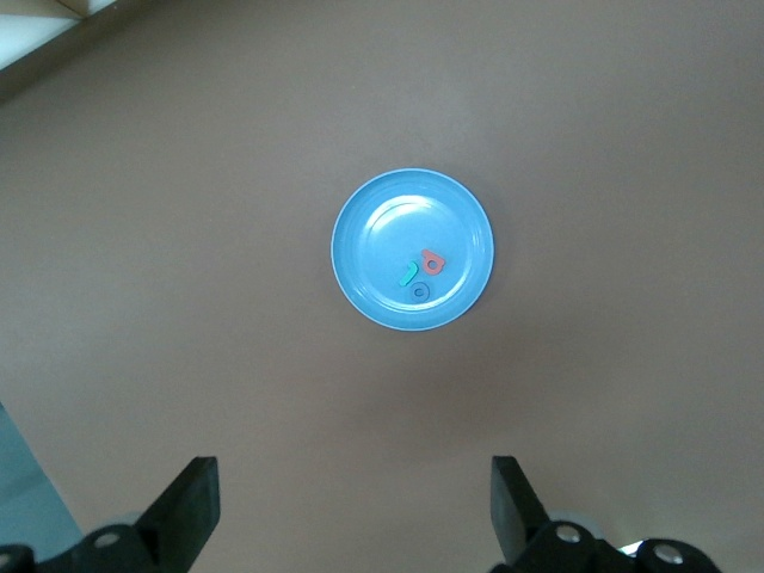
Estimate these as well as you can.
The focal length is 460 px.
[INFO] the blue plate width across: 19.9cm
